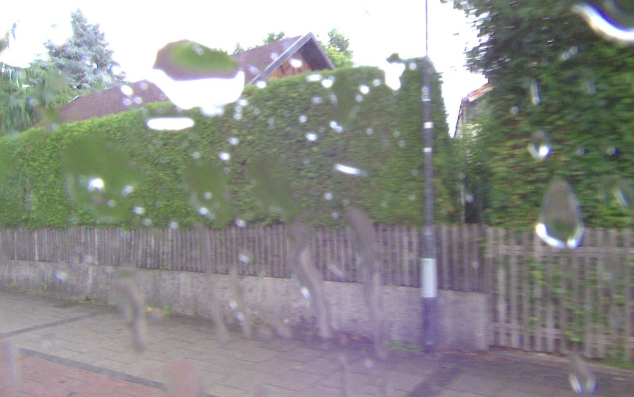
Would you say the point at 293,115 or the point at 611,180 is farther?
the point at 293,115

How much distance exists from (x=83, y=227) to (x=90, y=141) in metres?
1.25

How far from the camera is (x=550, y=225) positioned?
418 cm

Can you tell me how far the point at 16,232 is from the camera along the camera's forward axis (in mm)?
9523

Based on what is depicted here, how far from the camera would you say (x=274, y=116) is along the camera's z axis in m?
5.80

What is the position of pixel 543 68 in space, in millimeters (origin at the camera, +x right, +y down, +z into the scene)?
(1846, -1017, 4270)

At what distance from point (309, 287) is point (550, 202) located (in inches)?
101

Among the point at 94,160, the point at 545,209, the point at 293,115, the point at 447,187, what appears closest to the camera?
the point at 545,209

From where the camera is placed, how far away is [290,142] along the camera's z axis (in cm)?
562

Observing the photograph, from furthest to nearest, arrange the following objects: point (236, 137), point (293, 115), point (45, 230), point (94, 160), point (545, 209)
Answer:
point (45, 230)
point (94, 160)
point (236, 137)
point (293, 115)
point (545, 209)

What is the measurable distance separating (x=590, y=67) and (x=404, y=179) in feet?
5.77

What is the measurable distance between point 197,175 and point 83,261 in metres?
2.90

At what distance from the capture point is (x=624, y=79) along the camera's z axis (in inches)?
154

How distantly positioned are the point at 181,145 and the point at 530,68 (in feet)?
14.0

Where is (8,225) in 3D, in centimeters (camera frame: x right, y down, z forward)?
(-549, 47, 972)

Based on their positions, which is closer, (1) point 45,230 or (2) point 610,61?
(2) point 610,61

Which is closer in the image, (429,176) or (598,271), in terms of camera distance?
(598,271)

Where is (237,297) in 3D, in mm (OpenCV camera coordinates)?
(-926, 1113, 6215)

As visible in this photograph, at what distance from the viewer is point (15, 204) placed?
936 cm

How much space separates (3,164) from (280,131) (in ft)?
21.6

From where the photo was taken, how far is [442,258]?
4963mm

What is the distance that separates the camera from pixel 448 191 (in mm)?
4826

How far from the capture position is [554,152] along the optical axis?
4179 mm
